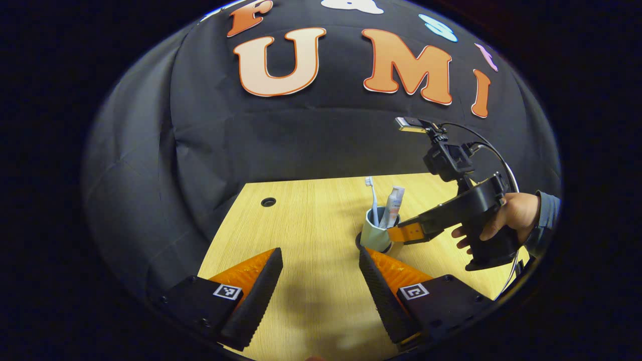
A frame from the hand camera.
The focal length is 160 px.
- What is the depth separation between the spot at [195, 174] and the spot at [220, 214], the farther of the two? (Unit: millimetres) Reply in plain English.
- Just about 103 millimeters.
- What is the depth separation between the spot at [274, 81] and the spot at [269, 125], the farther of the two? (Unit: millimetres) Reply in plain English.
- Just about 99 millimeters.
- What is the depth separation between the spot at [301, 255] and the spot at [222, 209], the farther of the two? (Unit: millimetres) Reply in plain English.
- Just about 250 millimeters.
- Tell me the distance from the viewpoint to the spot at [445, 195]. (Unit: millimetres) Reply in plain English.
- Somewhere near 488 millimeters.
